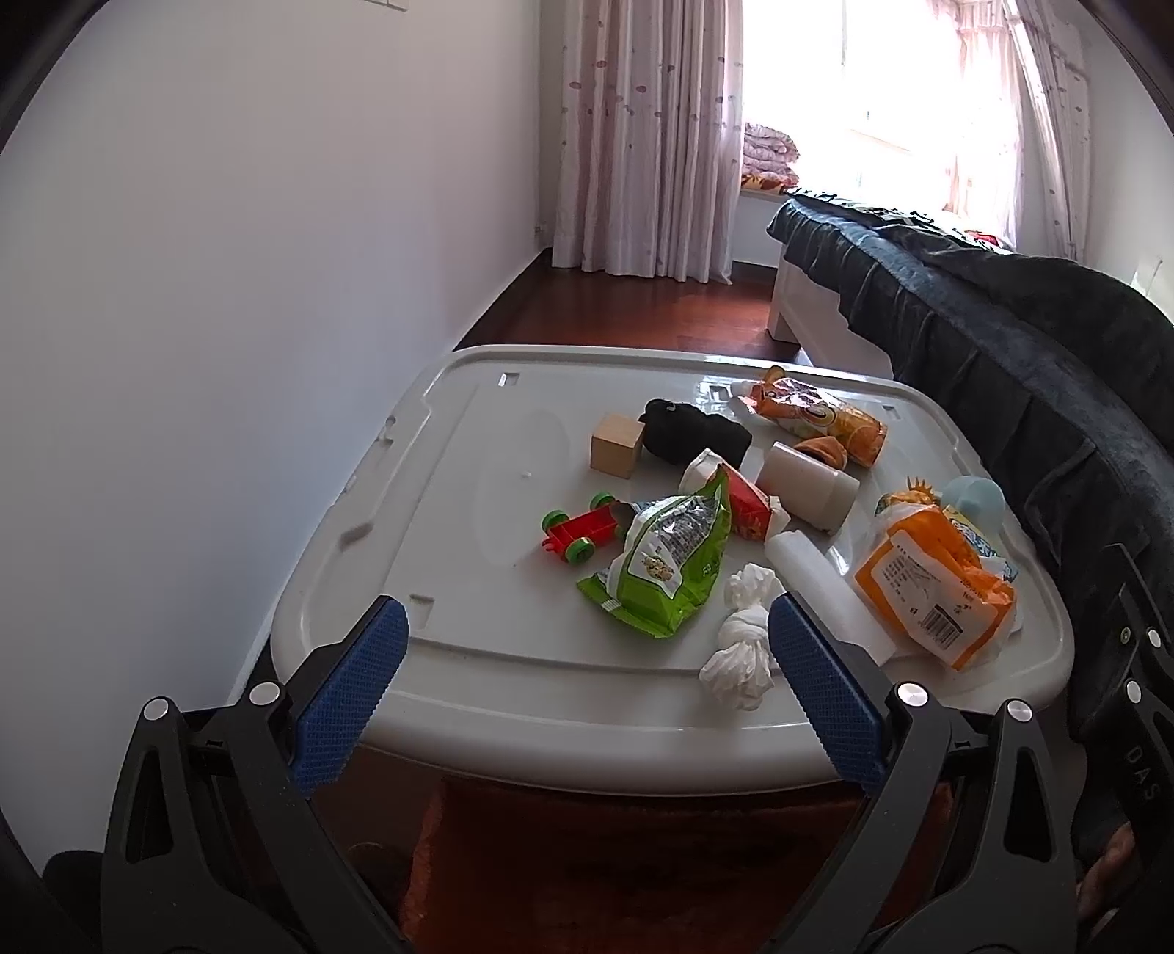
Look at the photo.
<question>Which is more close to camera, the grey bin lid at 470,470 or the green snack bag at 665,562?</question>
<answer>The green snack bag.</answer>
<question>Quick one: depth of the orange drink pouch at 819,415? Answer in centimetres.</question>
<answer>37.9 centimetres.</answer>
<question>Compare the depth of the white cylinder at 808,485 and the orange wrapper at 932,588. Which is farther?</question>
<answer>The white cylinder.</answer>
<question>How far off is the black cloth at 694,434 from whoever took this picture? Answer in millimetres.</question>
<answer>354 millimetres.</answer>
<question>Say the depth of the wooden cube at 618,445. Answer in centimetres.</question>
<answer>34.8 centimetres.</answer>
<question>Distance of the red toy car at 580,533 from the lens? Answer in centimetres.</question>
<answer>29.6 centimetres.</answer>
